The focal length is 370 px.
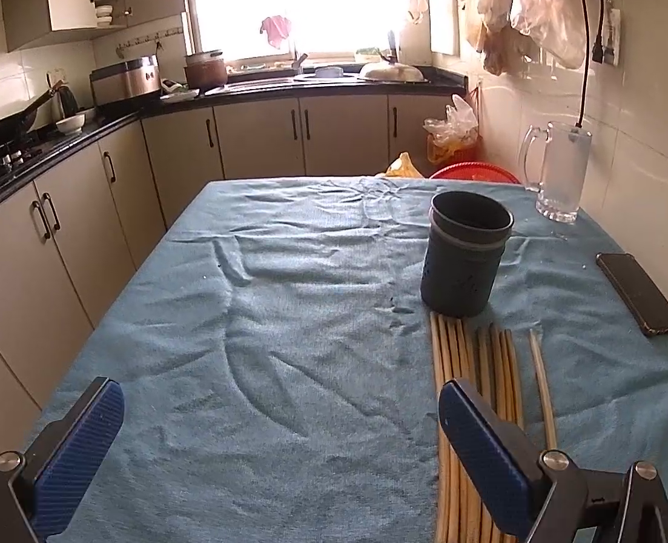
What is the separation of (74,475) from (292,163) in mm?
1612

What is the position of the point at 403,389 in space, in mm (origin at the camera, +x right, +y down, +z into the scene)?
(58, 95, 289)

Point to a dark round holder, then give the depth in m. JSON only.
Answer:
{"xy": [466, 256], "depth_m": 0.319}

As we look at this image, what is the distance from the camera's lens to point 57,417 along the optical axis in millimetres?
235

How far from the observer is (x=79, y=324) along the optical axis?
1.045m

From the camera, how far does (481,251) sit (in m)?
0.312

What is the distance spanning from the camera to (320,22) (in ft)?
5.799

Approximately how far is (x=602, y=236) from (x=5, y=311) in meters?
1.337

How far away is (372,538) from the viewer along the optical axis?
0.186 m

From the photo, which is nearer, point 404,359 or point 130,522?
point 130,522

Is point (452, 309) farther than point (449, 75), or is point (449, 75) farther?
point (449, 75)

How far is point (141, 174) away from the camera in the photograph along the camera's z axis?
1474mm

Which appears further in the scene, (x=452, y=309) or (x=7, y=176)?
(x=7, y=176)

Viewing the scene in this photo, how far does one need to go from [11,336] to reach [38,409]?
248 mm

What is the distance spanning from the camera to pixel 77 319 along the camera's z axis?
1039 millimetres

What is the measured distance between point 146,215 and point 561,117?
1655mm

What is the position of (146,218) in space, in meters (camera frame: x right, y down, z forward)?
(-0.858, -0.248, 1.550)

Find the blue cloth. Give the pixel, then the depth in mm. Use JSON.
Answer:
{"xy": [273, 413], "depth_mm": 268}

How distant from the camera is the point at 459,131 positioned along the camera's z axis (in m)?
1.260
